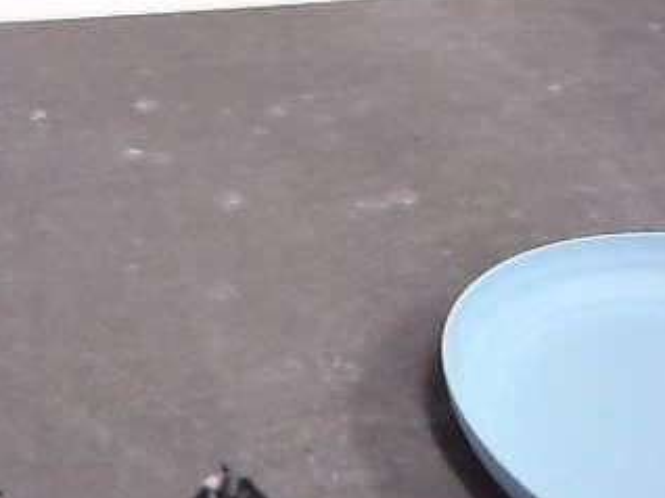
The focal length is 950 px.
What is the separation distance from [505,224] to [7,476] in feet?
0.876

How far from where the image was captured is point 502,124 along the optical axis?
0.576 m

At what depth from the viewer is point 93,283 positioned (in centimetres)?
39.7

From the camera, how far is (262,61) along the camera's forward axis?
2.174 feet

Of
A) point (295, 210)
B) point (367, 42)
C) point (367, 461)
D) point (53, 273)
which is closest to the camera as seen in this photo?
point (367, 461)

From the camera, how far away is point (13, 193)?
1.537 feet

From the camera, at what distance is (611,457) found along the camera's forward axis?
0.313 m

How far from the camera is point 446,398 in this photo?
1.122ft

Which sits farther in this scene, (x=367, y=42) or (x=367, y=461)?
(x=367, y=42)

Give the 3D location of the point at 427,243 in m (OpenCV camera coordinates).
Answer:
(0.043, -0.002, 0.444)

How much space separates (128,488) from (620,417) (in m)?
0.167

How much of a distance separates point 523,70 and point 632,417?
0.372 m

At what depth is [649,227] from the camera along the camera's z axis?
1.540ft

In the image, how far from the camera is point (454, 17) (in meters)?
0.758

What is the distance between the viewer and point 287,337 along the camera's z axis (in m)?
0.370

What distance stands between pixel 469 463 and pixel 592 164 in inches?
10.27

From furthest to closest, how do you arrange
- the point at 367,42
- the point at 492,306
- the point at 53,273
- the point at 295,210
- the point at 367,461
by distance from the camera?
1. the point at 367,42
2. the point at 295,210
3. the point at 53,273
4. the point at 492,306
5. the point at 367,461

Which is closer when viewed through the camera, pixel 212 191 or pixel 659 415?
pixel 659 415

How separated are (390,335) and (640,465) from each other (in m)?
0.105

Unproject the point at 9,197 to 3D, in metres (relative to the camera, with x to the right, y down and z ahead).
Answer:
(-0.162, -0.026, 0.466)

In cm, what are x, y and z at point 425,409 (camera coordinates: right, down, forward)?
(3.3, 5.6, 33.6)

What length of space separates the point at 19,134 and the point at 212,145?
4.39 inches

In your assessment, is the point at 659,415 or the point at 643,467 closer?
the point at 643,467
